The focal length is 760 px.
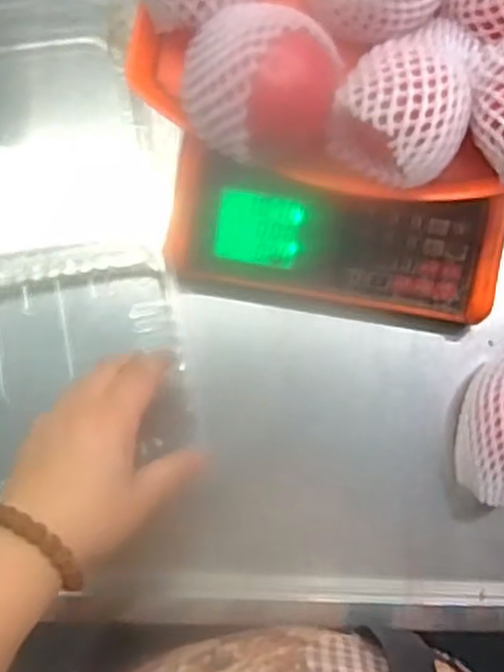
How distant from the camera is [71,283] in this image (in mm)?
567

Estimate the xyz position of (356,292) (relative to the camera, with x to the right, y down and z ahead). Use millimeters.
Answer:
(76, -32, 541)

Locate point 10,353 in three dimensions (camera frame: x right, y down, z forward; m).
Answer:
(-0.169, 0.011, 0.562)

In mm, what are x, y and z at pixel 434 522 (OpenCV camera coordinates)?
(137, 139, 561)

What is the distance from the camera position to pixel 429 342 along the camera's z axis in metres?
0.562

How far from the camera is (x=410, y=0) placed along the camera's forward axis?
1.347 ft

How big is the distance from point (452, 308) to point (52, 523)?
0.296 metres

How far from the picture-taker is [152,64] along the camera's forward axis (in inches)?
17.92

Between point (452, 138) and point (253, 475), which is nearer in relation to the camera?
point (452, 138)

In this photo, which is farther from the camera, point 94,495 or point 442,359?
point 442,359

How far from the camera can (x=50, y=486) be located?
1.386ft

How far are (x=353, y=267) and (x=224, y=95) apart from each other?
181 mm

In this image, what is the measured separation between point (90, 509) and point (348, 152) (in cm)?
24.6

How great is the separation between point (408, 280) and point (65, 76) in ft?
0.969

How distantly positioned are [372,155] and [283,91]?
0.072 metres

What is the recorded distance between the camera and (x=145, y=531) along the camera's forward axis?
1.720 ft

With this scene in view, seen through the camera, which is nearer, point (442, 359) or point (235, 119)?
point (235, 119)

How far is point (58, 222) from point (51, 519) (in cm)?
23.7

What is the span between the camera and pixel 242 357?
54.0cm

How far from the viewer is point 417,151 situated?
0.405 m

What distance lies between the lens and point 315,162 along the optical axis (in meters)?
0.433
